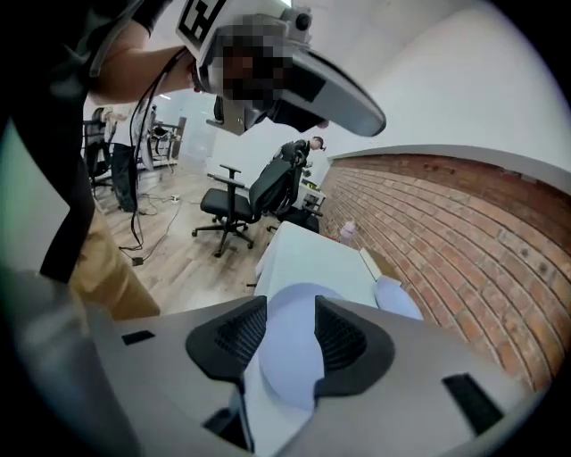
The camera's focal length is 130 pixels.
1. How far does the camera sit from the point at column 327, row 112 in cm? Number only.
8
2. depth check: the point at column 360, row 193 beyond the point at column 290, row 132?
No.
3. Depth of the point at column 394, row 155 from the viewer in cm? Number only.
89
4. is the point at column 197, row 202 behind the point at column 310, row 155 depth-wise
No.
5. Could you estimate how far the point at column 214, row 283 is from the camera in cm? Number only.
107
